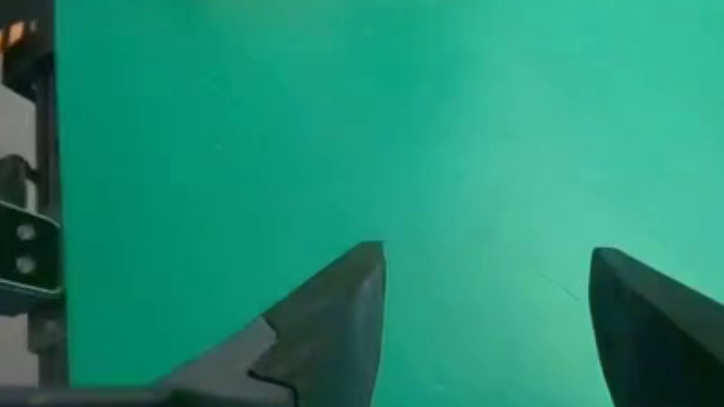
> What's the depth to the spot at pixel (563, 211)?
0.269 meters
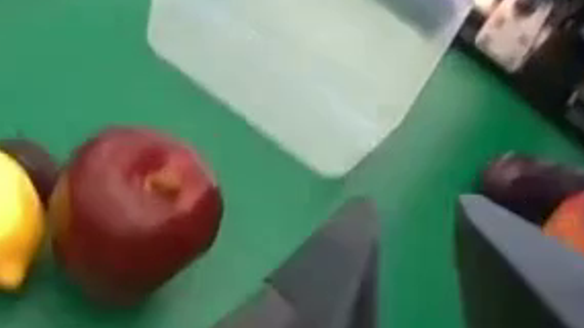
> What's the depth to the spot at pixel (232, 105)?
0.460 meters
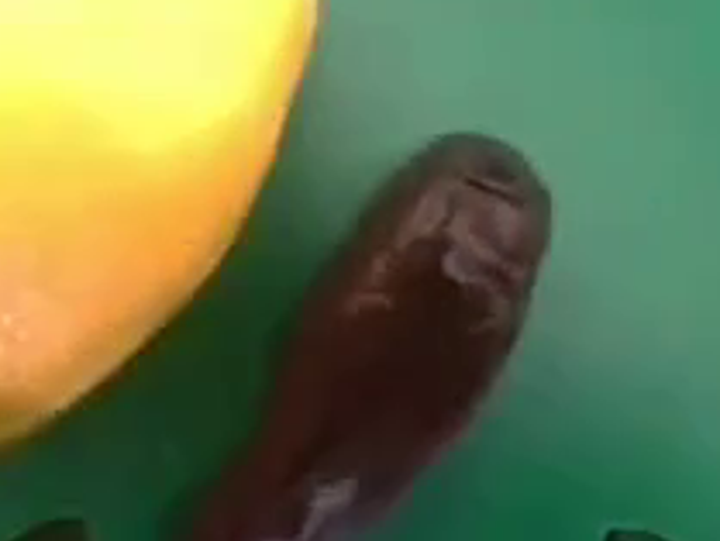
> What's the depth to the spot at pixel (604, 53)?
0.129 meters
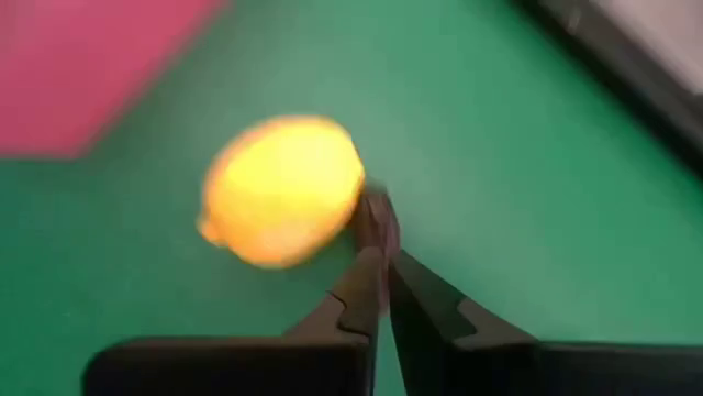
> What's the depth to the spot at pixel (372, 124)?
0.178 meters
